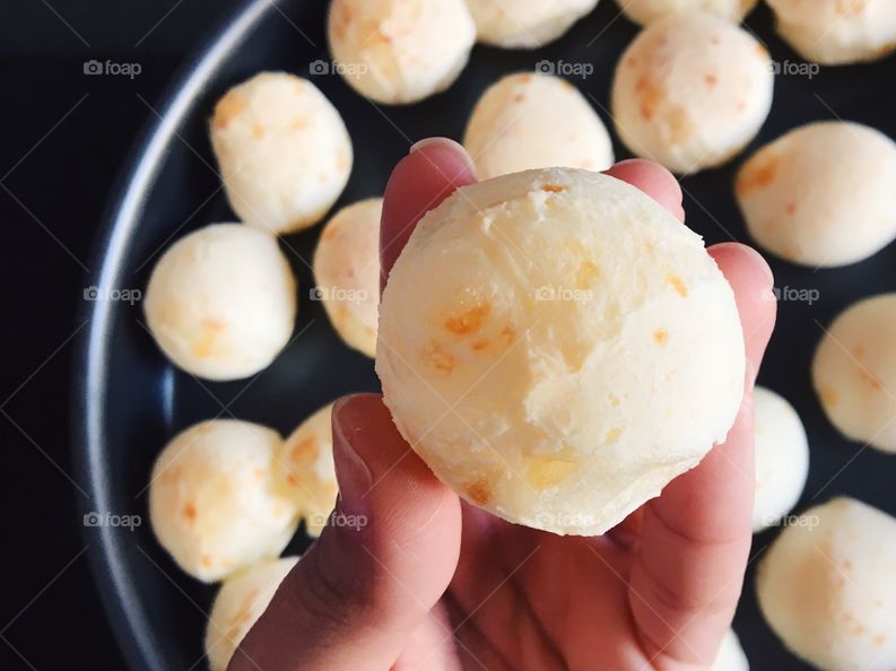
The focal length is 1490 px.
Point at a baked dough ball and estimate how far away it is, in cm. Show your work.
Location: (559, 348)
Edges: (407, 243), (705, 453)
Size in pixels = √((705 - 407)² + (453 - 243)²) = 365 px
True size ≈ 5.0 cm
Distance from the camera = focal length × true size / size in pixels = 1490 × 5.0 / 365 = 20.4 cm
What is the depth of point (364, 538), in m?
0.214
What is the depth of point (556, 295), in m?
0.200
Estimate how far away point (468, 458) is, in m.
0.207
